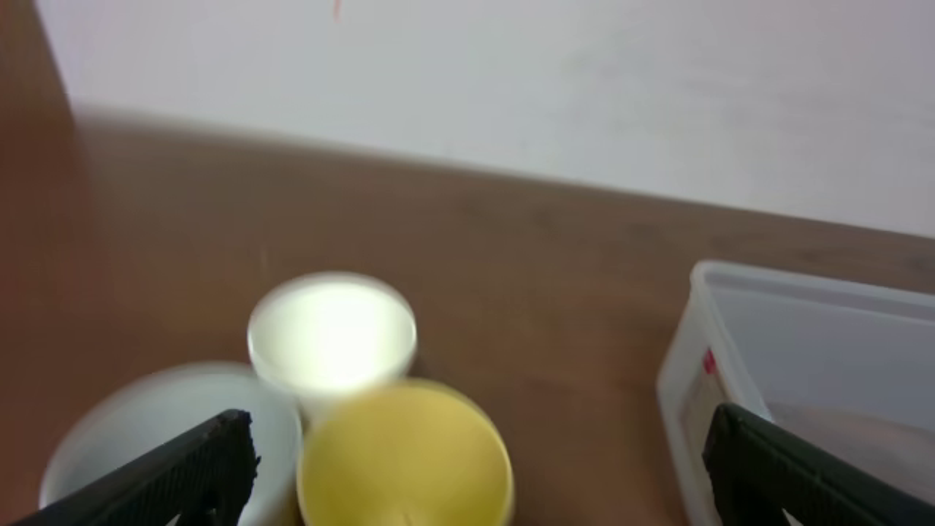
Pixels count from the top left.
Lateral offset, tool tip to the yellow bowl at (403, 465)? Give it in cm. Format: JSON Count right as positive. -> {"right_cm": -2.9}
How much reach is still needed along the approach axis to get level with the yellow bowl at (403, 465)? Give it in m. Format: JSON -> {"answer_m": 0.078}
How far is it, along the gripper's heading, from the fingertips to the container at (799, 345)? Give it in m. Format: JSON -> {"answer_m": 0.184}
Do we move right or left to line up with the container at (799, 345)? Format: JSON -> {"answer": "right"}
